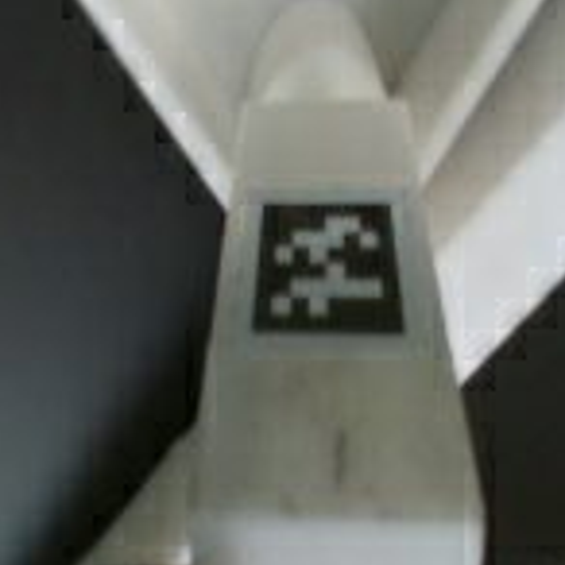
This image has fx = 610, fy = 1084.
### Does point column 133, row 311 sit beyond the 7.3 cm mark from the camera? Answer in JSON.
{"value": true}

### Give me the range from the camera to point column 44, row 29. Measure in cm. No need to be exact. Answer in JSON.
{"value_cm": 15}

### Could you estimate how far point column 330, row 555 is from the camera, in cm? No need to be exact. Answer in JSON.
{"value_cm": 7}

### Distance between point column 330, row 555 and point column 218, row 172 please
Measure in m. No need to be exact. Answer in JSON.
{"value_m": 0.07}

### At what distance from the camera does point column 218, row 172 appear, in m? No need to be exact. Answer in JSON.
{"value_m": 0.13}

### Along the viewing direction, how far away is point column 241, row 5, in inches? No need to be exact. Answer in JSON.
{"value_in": 6}

